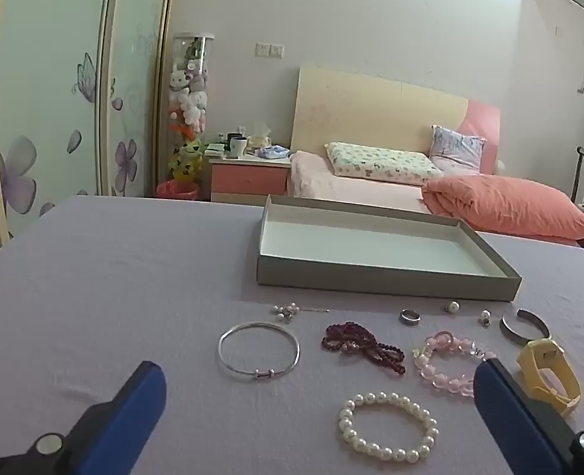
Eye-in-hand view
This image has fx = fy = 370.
By how much does the camera's distance to the point at (489, 117) exceed its distance to the point at (52, 220) (m)? Tell me briefly.
1.823 m, approximately.
If I'm looking through this camera, how far away is the point at (479, 70) (m)? Tell me briefly.
The depth is 2.238 m.
What's the depth to the point at (243, 403) (m)? Tell me briefly.
Maybe 0.250 m.
